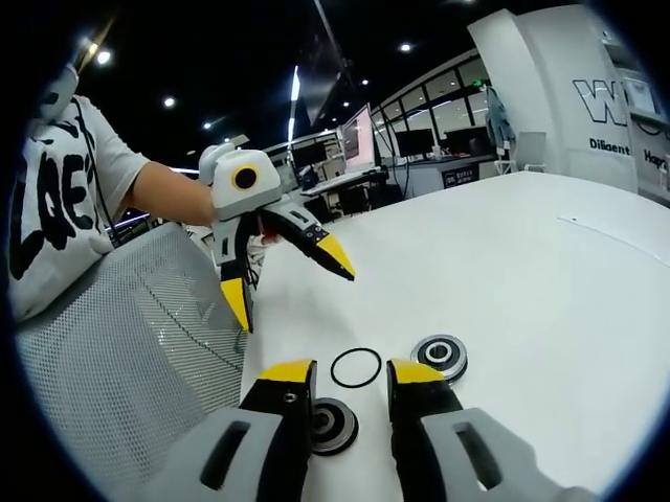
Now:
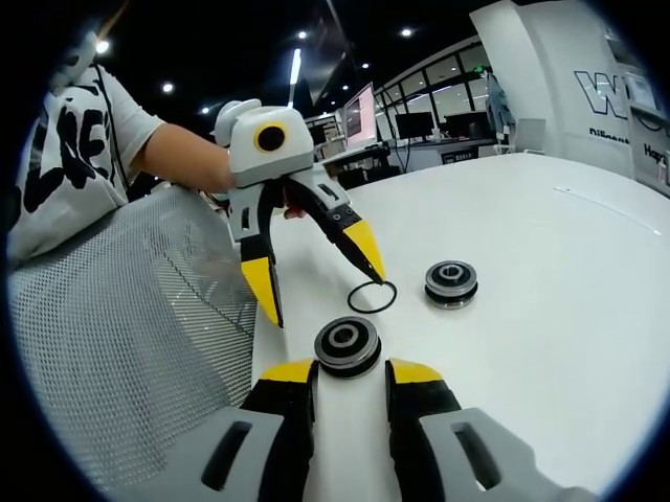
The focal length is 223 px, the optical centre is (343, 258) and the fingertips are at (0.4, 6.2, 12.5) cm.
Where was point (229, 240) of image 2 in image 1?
[213, 268]
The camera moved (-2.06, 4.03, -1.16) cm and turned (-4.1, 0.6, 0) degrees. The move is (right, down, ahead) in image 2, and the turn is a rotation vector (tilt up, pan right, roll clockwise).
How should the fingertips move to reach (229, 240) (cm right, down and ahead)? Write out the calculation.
In image 1: (213, 268)
Lens distortion: too large to triangulate
Depth by eye ≈ 30.3 cm
Right of the camera ≈ -17.0 cm
Down from the camera ≈ -2.8 cm
From the fingertips = (right, down, depth) - fingertips = (-17.0, -2.8, 30.3) - (0.4, 6.2, 12.5) = (-17.4, -9.0, 17.8) cm
Would the fingertips close on that exact spot? no
